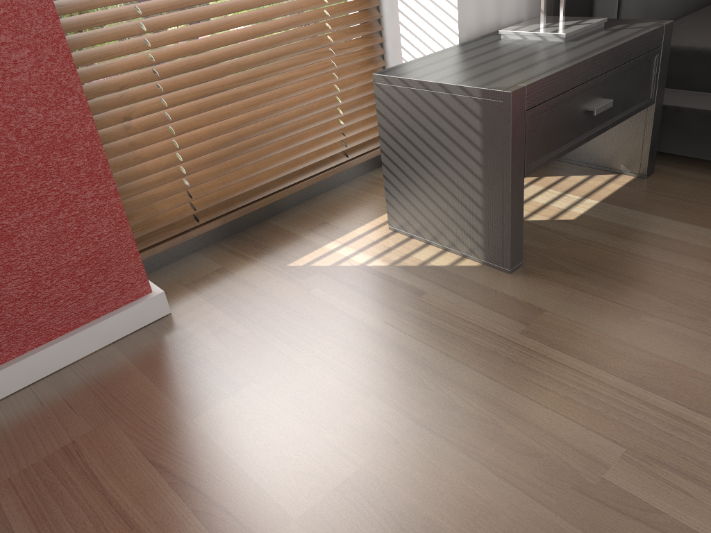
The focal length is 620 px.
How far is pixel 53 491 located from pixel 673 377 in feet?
3.52

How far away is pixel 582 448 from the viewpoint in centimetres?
97

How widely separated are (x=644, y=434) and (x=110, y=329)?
108 cm

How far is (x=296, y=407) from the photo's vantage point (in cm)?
113

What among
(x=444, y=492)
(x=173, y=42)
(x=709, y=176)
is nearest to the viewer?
(x=444, y=492)

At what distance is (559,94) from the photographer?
1338 mm

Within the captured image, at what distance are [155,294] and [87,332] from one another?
166mm

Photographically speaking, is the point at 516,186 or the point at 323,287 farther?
the point at 323,287

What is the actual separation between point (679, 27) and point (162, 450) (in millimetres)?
2003

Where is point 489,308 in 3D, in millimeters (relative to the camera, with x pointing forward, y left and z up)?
(1320, -287, -90)

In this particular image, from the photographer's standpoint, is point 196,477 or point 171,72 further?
point 171,72

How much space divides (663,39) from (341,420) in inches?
50.4

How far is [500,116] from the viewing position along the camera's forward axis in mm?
1258

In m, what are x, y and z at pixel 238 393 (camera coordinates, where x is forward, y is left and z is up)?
(1.18, 0.22, -0.24)

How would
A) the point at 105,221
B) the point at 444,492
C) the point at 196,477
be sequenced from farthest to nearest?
1. the point at 105,221
2. the point at 196,477
3. the point at 444,492

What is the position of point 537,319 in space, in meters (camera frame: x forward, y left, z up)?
(1.27, -0.37, -0.11)

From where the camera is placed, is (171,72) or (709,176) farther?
(709,176)

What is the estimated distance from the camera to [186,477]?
101 centimetres

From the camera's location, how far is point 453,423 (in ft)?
3.43

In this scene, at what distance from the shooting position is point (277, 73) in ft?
5.48

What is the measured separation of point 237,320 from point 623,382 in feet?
2.65

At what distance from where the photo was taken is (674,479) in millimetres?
899

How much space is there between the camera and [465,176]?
4.59 ft
